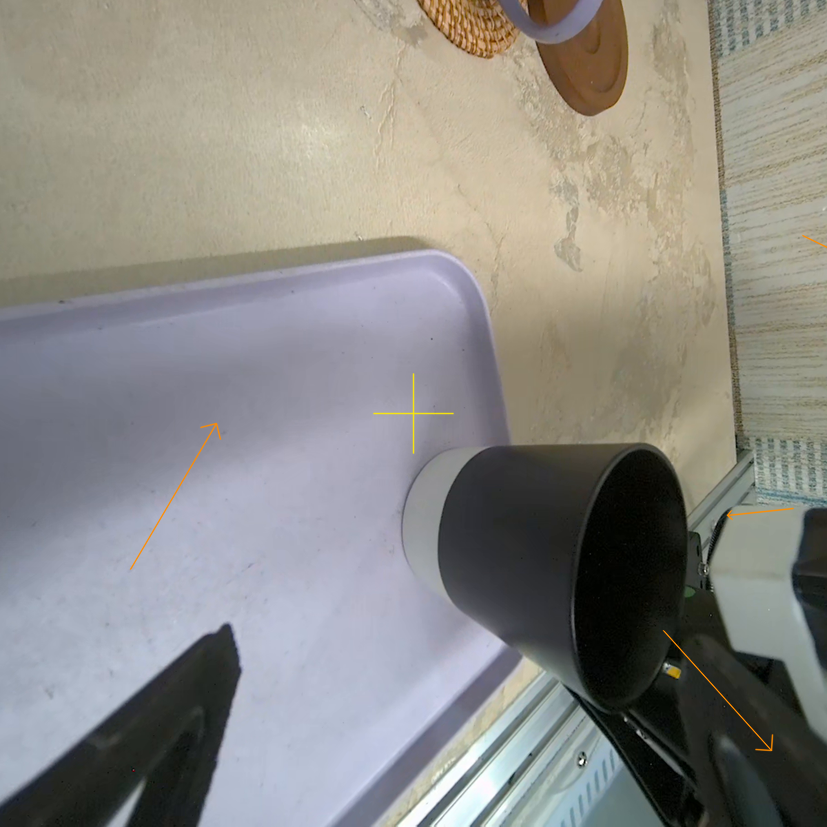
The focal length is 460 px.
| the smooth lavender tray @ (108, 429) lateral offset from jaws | 11 cm to the left |
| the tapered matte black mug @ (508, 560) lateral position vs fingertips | 2 cm to the right |
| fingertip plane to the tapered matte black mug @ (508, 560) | 6 cm |
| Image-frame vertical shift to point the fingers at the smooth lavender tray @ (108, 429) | up |
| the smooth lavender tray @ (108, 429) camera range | 15 cm |
